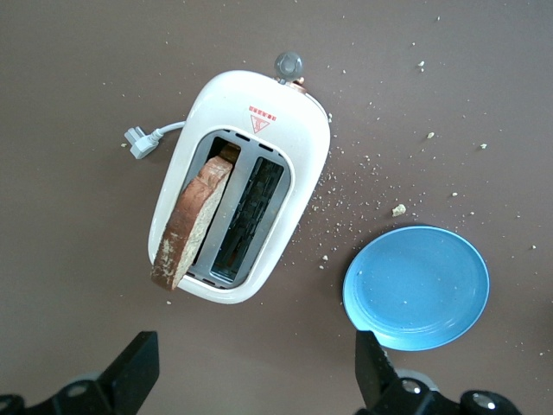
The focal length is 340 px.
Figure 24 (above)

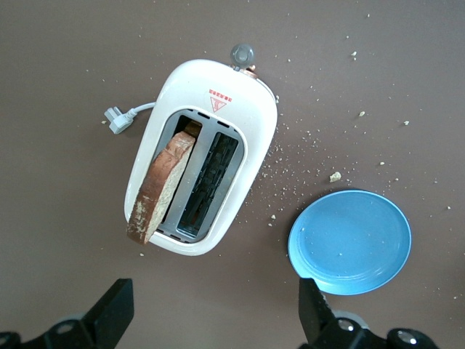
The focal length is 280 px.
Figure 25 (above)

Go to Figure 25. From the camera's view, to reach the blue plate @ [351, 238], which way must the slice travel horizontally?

right

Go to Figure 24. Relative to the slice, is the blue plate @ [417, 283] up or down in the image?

down

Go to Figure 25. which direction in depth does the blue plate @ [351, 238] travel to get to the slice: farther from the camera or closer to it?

closer

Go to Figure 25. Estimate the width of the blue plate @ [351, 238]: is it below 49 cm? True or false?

true

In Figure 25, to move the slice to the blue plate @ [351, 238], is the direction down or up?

down

